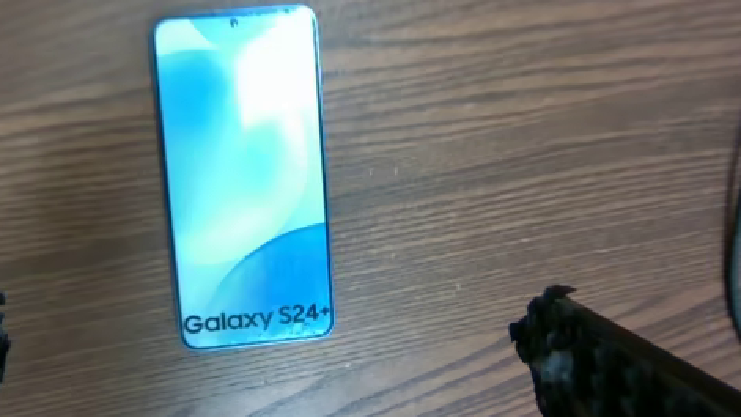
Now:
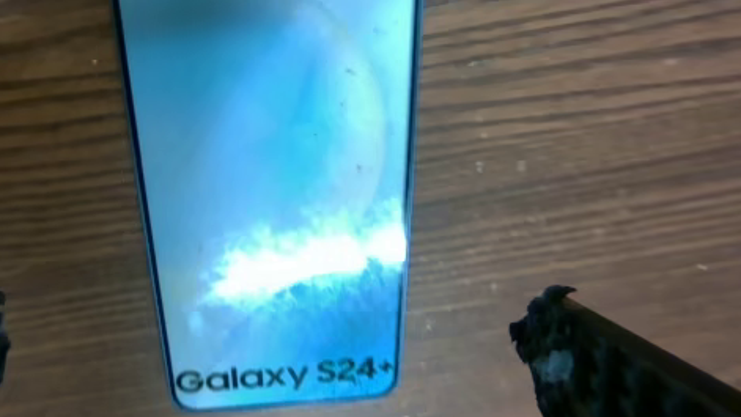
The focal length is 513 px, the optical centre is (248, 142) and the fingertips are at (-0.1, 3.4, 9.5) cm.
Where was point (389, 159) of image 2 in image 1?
[311, 167]
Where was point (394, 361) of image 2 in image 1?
[329, 307]
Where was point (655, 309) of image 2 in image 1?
[504, 272]
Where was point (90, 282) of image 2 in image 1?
[129, 252]
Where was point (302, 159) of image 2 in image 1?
[260, 164]
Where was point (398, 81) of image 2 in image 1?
[313, 121]
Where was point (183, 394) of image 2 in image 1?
[189, 334]
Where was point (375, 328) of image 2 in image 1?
[314, 282]
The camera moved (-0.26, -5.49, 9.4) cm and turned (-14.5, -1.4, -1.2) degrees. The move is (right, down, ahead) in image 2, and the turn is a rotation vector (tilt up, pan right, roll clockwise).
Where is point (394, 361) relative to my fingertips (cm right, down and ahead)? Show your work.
Same point in image 1: (329, 307)
Lens distortion: small
Without the rotation = (329, 307) rotated by (14.5, 1.4, 1.2) degrees = (336, 174)
Shift in y = 174 − 361 = -187 px
Pixels from centre = 174 − 142 = 32 px
Depth = (focal length × move down − pixels from centre × move ahead) / shift = (513 × (-5.49) − 32 × 9.4) / (-187) = (-2816.37 − 300.8) / (-187) = -3117.17 / (-187) = 16.7 cm
Right of the camera = (x − centre x) × depth / focal length = (394 − 248) × 16.7 / 513 = 4.8 cm
Down from the camera = (y − centre y) × depth / focal length = (361 − 142) × 16.7 / 513 = 7.1 cm
From the fingertips = (right, down, depth) − fingertips = (4.8, 7.1, 16.7) − (-0.1, 3.4, 9.5) = (4.9, 3.7, 7.2) cm
Between the fingers? no
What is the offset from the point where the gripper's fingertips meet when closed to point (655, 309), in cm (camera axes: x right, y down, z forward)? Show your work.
Same point in image 1: (504, 272)
Lens distortion: small
Without the rotation = (504, 272) rotated by (14.5, 1.4, 1.2) degrees = (510, 146)
Shift in y = 146 − 309 = -163 px
Pixels from centre = 146 − 142 = 4 px
Depth = (focal length × move down − pixels from centre × move ahead) / shift = (513 × (-5.49) − 4 × 9.4) / (-163) = (-2816.37 − 37.6) / (-163) = -2853.97 / (-163) = 17.5 cm
Right of the camera ≈ 14.1 cm
Down from the camera ≈ 5.8 cm
From the fingertips = (right, down, depth) − fingertips = (14.1, 5.8, 17.5) − (-0.1, 3.4, 9.5) = (14.2, 2.4, 8.0) cm
Between the fingers? no
